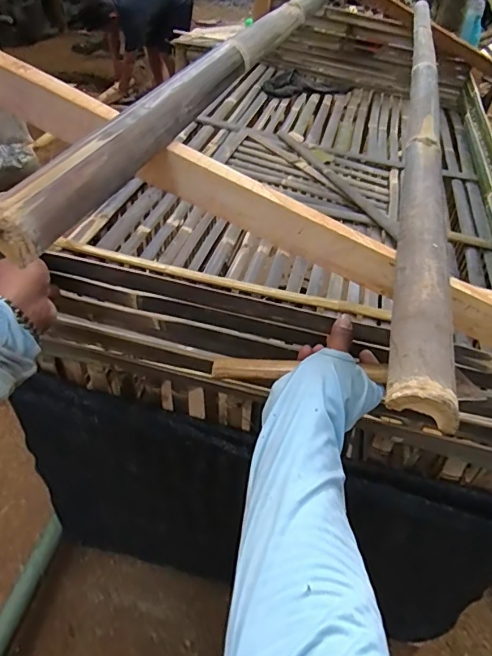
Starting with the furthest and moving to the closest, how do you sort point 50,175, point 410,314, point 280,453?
point 280,453 → point 410,314 → point 50,175

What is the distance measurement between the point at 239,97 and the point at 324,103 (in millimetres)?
313

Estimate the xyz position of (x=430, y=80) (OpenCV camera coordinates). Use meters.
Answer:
(0.362, -0.486, 0.759)

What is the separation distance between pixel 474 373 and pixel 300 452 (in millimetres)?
244

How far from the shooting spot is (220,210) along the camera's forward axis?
461mm

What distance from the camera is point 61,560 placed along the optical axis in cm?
135.3

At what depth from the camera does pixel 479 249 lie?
931mm

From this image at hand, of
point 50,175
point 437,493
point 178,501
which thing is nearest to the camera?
point 50,175

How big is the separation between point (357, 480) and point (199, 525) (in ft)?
1.489

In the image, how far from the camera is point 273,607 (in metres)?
0.318

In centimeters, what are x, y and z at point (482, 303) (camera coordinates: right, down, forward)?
(24.7, -3.2, 44.2)

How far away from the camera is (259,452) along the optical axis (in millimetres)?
418

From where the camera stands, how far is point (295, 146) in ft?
3.842

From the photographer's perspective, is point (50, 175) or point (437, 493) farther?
point (437, 493)

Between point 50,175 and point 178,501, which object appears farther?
point 178,501

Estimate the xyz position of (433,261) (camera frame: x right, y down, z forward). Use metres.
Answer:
(0.181, -0.069, 0.401)

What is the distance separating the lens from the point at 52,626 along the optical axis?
127.3 cm

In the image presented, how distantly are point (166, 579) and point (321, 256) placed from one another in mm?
1139

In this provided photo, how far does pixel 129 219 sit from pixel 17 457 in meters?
0.956

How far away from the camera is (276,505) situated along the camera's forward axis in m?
0.365

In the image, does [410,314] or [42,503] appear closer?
[410,314]

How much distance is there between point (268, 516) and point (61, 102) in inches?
16.63

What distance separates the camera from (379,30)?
4.939 feet
